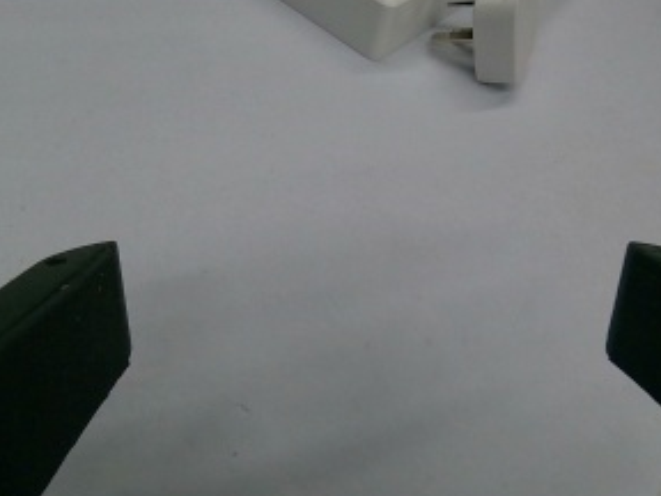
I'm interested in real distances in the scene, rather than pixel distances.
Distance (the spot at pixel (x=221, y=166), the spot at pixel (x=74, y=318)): 9.0 centimeters
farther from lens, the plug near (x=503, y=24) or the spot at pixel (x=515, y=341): the plug near (x=503, y=24)
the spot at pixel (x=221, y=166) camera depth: 15.7 centimeters
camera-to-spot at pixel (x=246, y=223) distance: 14.8 centimeters
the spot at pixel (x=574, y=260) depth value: 16.3 centimeters
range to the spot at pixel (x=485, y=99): 20.1 centimeters
